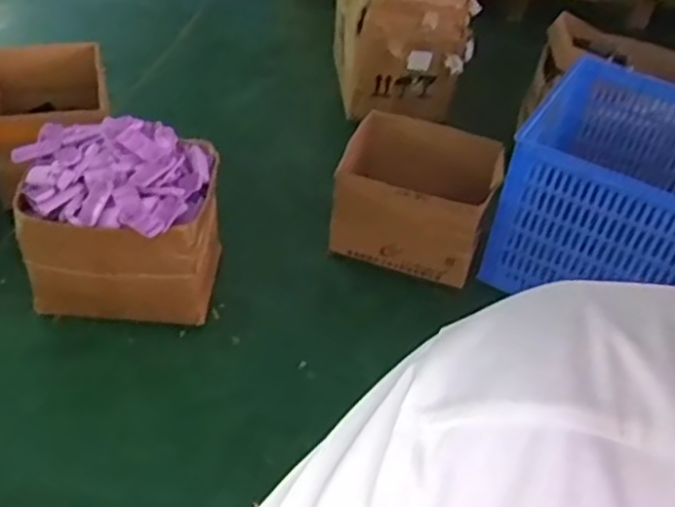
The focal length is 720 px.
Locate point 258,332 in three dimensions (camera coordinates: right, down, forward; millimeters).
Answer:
(-162, 162, 1473)

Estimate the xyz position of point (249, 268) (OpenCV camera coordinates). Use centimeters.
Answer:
(-19.0, 3.2, 155.0)

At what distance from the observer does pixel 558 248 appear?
1.40 meters

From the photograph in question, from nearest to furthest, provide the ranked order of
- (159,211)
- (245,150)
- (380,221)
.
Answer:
1. (159,211)
2. (380,221)
3. (245,150)

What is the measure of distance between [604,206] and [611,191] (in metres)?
0.04

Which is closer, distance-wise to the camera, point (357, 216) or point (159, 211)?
point (159, 211)

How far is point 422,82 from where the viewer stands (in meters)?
1.82

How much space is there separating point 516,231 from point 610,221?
0.679ft

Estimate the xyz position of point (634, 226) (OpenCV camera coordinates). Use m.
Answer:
(0.540, -0.049, 1.313)

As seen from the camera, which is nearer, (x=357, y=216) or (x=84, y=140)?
(x=84, y=140)

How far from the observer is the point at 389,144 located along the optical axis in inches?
58.61

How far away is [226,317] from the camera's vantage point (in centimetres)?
147.9

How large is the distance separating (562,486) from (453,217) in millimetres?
1232

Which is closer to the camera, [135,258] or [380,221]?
[135,258]

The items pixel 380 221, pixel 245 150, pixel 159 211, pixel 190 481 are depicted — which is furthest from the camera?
pixel 245 150

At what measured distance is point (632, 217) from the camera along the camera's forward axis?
130.6cm

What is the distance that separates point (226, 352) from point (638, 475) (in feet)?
4.21

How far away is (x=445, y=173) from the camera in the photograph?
1.53 metres

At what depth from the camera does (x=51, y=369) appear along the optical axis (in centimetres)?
129.1

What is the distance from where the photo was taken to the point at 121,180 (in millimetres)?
1312

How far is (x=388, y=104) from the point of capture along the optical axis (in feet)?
6.05

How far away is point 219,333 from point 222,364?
0.07 m

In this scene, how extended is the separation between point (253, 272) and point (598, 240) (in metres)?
0.70
